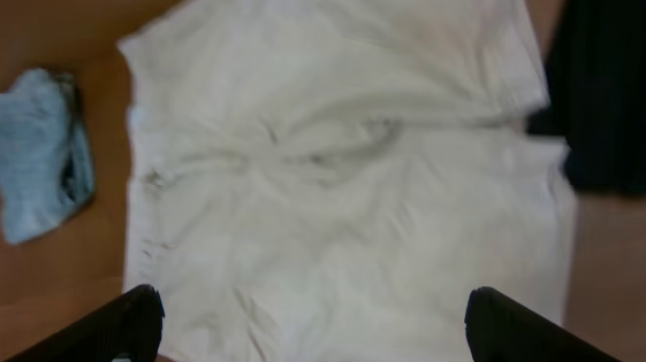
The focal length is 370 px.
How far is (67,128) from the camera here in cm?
59.9

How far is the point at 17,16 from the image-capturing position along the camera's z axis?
487 millimetres

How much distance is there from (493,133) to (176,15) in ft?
1.58

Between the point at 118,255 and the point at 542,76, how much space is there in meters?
0.58

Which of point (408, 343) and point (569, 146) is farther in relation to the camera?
point (408, 343)

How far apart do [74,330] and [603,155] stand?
1.116 ft

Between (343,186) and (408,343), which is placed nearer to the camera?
(408,343)

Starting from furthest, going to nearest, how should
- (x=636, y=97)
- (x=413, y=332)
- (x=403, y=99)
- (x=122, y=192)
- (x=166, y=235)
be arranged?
1. (x=122, y=192)
2. (x=166, y=235)
3. (x=403, y=99)
4. (x=413, y=332)
5. (x=636, y=97)

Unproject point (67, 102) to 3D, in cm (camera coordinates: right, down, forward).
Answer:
(-42.8, -13.1, 60.5)

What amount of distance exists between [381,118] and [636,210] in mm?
225

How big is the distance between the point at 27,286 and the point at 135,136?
1.178ft

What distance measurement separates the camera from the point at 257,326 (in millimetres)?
434

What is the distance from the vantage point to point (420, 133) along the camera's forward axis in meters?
0.37

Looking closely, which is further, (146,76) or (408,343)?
(146,76)

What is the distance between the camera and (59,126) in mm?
596

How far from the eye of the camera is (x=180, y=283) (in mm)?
492

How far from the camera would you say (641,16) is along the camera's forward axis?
11.26 inches

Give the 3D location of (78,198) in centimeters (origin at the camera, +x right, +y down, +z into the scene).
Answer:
(-38.2, 2.7, 57.2)

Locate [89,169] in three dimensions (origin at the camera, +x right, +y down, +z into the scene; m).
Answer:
(-0.382, -0.019, 0.597)

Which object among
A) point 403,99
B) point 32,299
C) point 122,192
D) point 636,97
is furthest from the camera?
point 32,299

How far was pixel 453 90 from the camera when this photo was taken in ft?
1.20

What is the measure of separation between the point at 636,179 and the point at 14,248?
2.988ft

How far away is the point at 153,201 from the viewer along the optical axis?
531 millimetres
